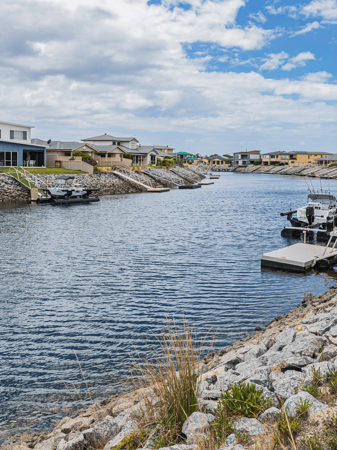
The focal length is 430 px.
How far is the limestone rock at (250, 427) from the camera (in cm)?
555.9
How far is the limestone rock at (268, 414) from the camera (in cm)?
567.6
